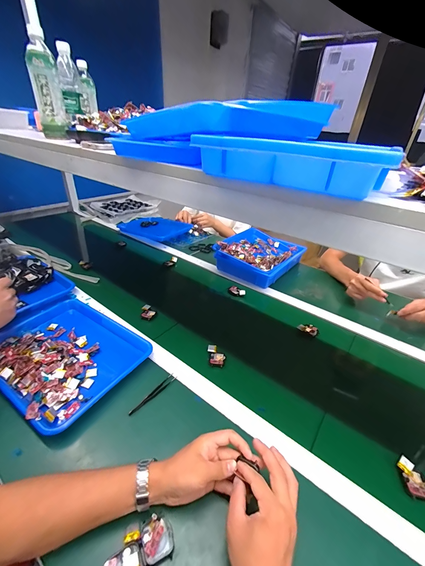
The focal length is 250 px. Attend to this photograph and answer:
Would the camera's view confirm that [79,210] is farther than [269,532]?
Yes

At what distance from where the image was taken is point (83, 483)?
32.6cm

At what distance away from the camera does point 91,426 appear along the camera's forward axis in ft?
1.465

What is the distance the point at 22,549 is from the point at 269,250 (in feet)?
3.172

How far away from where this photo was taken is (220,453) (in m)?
0.373

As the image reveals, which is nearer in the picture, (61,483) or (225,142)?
(225,142)

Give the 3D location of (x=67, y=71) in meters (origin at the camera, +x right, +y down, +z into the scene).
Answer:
(-0.380, -0.553, 0.649)

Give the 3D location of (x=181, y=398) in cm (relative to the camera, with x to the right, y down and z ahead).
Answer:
(-6.4, 23.3, 50.2)

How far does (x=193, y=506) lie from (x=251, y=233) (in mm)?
924

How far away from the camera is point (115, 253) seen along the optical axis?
3.638ft

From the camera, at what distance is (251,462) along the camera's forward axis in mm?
348

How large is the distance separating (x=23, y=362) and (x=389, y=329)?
0.959 metres

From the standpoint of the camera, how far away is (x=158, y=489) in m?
0.330

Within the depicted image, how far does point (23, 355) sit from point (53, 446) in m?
0.206

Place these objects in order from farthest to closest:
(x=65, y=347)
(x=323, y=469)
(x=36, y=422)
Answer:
(x=65, y=347) > (x=323, y=469) > (x=36, y=422)

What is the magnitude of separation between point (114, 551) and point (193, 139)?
1.696ft

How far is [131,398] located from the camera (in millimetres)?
485

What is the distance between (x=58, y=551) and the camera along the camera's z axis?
305 millimetres

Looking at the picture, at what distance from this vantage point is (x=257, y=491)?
0.307m

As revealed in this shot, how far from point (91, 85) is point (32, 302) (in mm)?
714

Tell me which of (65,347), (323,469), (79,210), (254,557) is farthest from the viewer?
(79,210)

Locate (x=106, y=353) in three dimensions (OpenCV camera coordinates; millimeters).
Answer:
(-245, 164, 575)

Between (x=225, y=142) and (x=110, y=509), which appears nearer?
(x=225, y=142)
